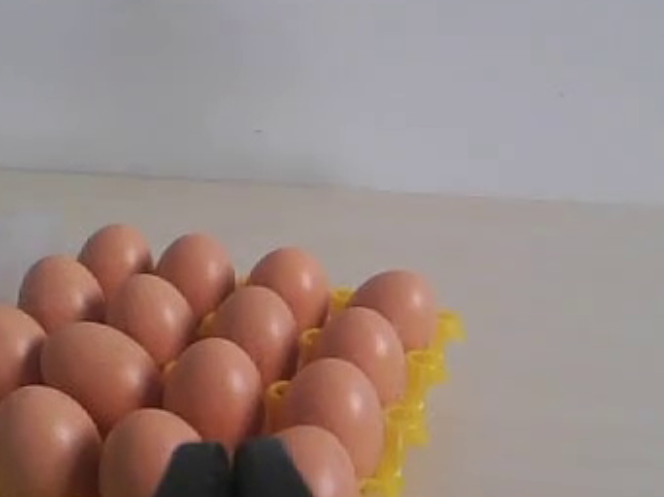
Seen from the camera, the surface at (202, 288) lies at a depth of 465 millimeters.
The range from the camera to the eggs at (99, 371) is 381 millimeters.
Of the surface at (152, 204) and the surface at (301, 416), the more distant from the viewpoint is the surface at (152, 204).
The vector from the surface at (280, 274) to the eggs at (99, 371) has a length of 109 millimeters.
